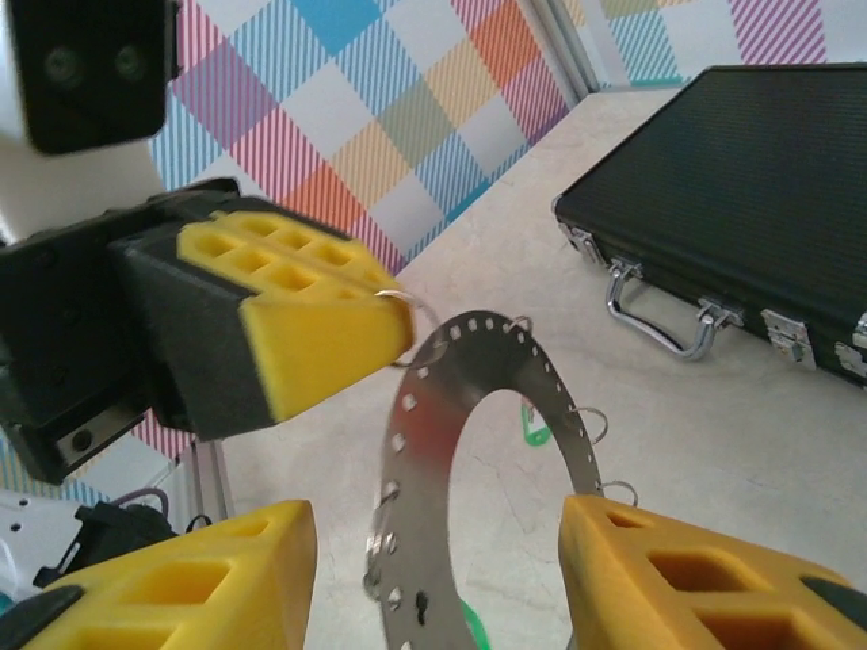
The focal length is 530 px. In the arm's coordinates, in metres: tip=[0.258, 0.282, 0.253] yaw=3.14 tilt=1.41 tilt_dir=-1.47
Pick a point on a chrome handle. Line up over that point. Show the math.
Chrome handle: at (714, 317)
Spot straight below the gripper: below the picture
Gap right in the picture ≈ 0.094 m
Gap up in the picture ≈ 0.229 m
Picture right, in the arm's axes = (cos(yaw), sin(yaw)) = (cos(3.14), sin(3.14)) = (-1.000, 0.002)
Picture up, in the arm's axes = (-sin(yaw), cos(yaw)) = (-0.002, -1.000)
Move = gap right × picture right + gap up × picture up = 0.094 × (-1.000, 0.002) + 0.229 × (-0.002, -1.000) = (-0.094, -0.229) m
Goal = tip + move = (0.258, 0.282) + (-0.094, -0.229) = (0.164, 0.053) m
Distance to move = √((-0.094)² + (-0.229)²) = 0.248 m
Lined up before moving (within 0.02 m)? 0.248 ≥ 0.02, so no
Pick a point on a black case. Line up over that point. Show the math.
Black case: at (729, 203)
Spot straight below the gripper: below the picture
Gap right in the picture ≈ 0.137 m
Gap up in the picture ≈ 0.284 m
Picture right, in the arm's axes = (cos(yaw), sin(yaw)) = (cos(3.14), sin(3.14)) = (-1.000, 0.002)
Picture up, in the arm's axes = (-sin(yaw), cos(yaw)) = (-0.002, -1.000)
Move = gap right × picture right + gap up × picture up = 0.137 × (-1.000, 0.002) + 0.284 × (-0.002, -1.000) = (-0.138, -0.284) m
Goal = tip + move = (0.258, 0.282) + (-0.138, -0.284) = (0.120, -0.002) m
Distance to move = √((-0.138)² + (-0.284)²) = 0.316 m
Lined up before moving (within 0.02 m)? 0.316 ≥ 0.02, so no
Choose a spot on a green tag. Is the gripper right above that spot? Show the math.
Green tag: at (534, 429)
Spot straight below the gripper: below the picture
Gap right in the picture ≈ -0.053 m
Gap up in the picture ≈ 0.224 m
Picture right, in the arm's axes = (cos(yaw), sin(yaw)) = (cos(3.14), sin(3.14)) = (-1.000, 0.002)
Picture up, in the arm's axes = (-sin(yaw), cos(yaw)) = (-0.002, -1.000)
Move = gap right × picture right + gap up × picture up = -0.053 × (-1.000, 0.002) + 0.224 × (-0.002, -1.000) = (0.053, -0.224) m
Goal = tip + move = (0.258, 0.282) + (0.053, -0.224) = (0.311, 0.058) m
Distance to move = √(0.053² + (-0.224)²) = 0.230 m
Lined up (within 0.02 m)? 0.230 ≥ 0.02, so no
